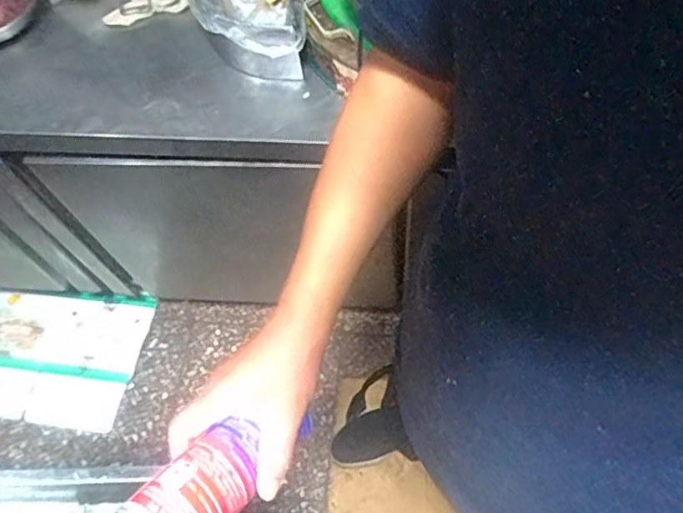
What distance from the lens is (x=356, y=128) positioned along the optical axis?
1.579 feet

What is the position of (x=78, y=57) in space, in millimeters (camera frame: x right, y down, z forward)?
(-438, -333, 976)

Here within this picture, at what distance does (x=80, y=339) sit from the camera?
1.579 m

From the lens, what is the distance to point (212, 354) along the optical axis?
1.550 m

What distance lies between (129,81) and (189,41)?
121 mm

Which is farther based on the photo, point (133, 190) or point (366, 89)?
point (133, 190)

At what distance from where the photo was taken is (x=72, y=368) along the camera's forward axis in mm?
1553

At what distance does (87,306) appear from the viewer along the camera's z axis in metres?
1.596

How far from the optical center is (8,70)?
97.2cm

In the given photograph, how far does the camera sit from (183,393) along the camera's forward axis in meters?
1.515

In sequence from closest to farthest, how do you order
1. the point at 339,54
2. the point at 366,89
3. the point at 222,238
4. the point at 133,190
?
the point at 366,89, the point at 339,54, the point at 133,190, the point at 222,238

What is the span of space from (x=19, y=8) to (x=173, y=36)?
0.313 meters

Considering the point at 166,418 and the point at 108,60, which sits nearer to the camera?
the point at 108,60

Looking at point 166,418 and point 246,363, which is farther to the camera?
point 166,418

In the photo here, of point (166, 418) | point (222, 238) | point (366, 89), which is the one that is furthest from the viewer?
point (166, 418)

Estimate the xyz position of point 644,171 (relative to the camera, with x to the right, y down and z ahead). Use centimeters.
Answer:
(17.3, -4.9, 33.5)

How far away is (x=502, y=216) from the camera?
0.386 meters

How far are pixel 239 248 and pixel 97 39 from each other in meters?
0.479

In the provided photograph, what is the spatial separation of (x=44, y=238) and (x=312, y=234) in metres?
1.077

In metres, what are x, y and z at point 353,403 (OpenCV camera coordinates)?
(0.027, 0.347, 1.442)

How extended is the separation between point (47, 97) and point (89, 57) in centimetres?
10.6

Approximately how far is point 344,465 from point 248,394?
0.969 meters

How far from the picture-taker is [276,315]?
1.660 feet
